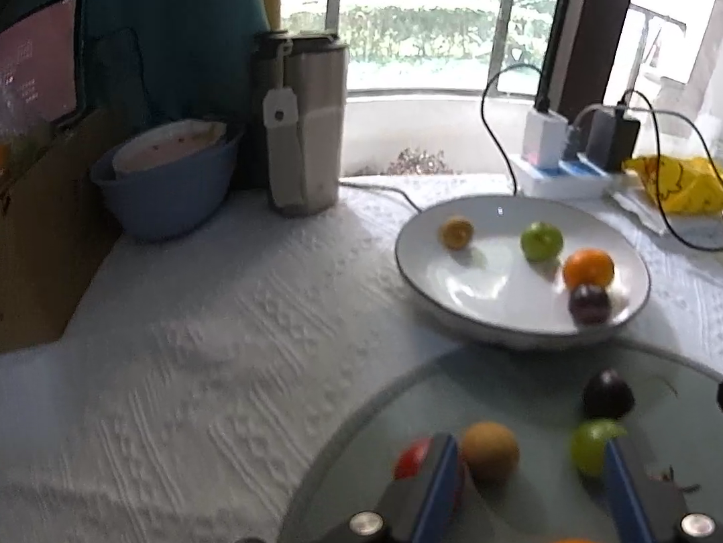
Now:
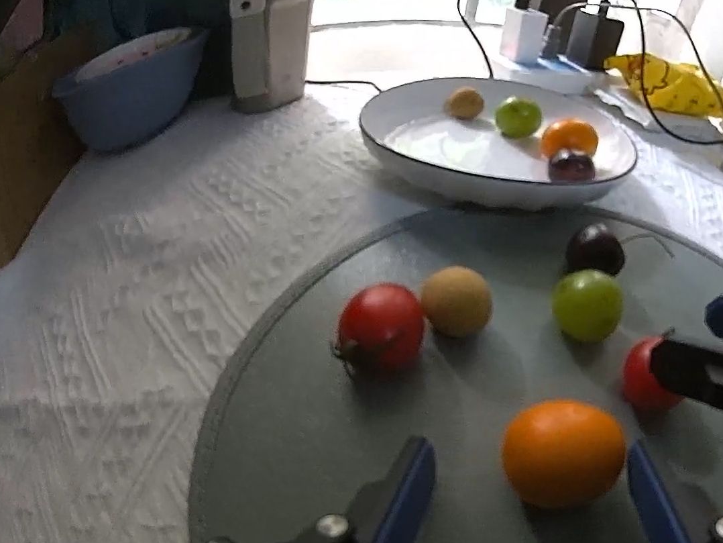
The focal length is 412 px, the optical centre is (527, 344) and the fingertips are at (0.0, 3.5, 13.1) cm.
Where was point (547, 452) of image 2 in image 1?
out of view
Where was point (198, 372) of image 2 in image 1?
[269, 496]
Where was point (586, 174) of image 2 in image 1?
[603, 314]
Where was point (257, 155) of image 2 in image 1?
[300, 273]
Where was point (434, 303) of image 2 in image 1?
[472, 457]
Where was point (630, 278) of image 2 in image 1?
[639, 418]
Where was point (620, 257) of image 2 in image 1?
[630, 400]
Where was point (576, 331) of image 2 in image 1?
[591, 472]
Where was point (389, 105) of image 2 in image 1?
[422, 234]
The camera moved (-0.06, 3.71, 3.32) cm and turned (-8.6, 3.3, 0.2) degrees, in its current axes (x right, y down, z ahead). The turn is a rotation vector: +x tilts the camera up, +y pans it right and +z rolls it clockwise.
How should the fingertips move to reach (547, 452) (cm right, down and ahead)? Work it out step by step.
In image 1: out of view, so can't triangulate
Estimated depth ≈ 10.7 cm
Right of the camera = (x - centre x) · depth / focal length = (547 - 527) · 10.7 / 412 = 0.5 cm
Down from the camera = (y - centre y) · depth / focal length = (452 - 344) · 10.7 / 412 = 2.8 cm
Offset = (right, down, depth) - fingertips = (0.5, 2.8, 10.7) - (0.0, 3.5, 13.1) = (0.5, -0.7, -2.4) cm
Between the fingers? maybe
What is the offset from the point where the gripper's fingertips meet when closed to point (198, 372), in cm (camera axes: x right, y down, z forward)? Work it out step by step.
In image 1: (269, 496)
Lens distortion: too large to triangulate
Estimated depth ≈ 12.2 cm
Right of the camera ≈ -12.8 cm
Down from the camera ≈ 1.1 cm
Offset = (right, down, depth) - fingertips = (-12.8, 1.1, 12.2) - (0.0, 3.5, 13.1) = (-12.8, -2.4, -0.9) cm
Between the fingers? no
